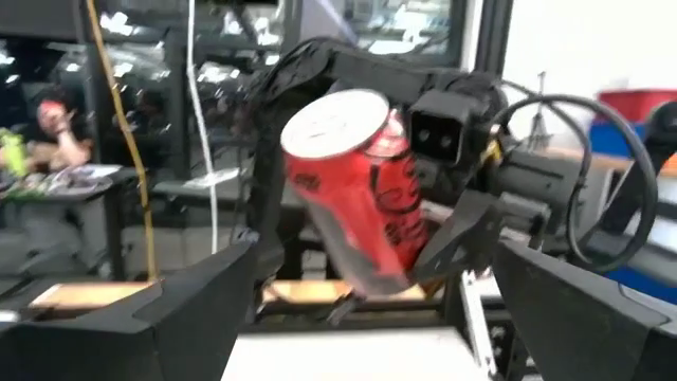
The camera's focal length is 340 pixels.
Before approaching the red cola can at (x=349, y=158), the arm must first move 0.6cm to the left and 1.5cm up.
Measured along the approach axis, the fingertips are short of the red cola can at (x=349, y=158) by 6.4cm.
